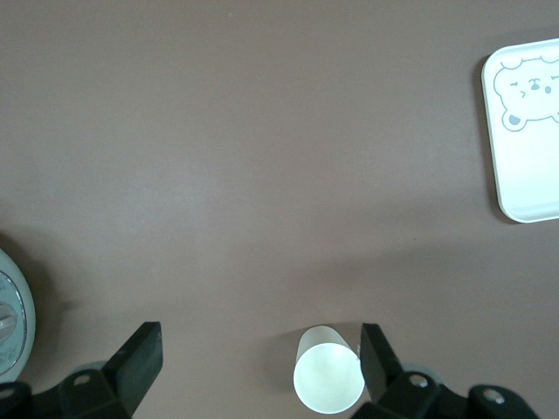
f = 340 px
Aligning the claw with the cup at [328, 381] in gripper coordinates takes 6.0 centimeters to the right and 13.6 centimeters down.
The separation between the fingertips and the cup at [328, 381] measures 24.0 centimeters.
